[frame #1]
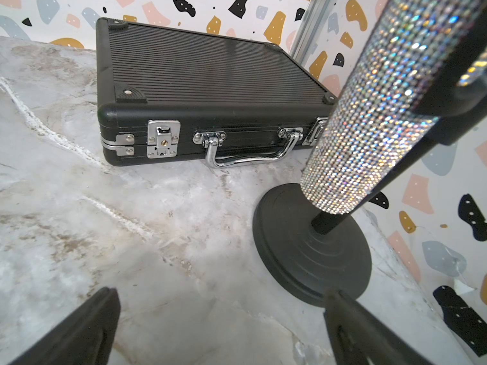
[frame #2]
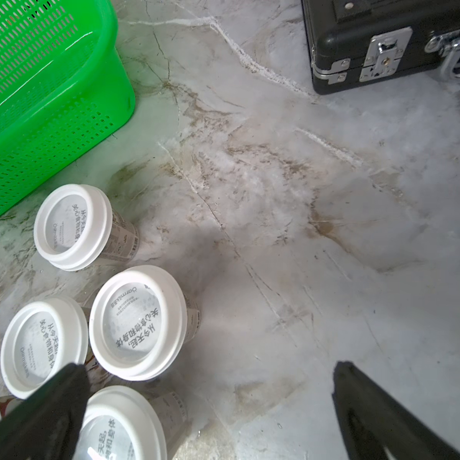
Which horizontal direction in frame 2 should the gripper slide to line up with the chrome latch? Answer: Right
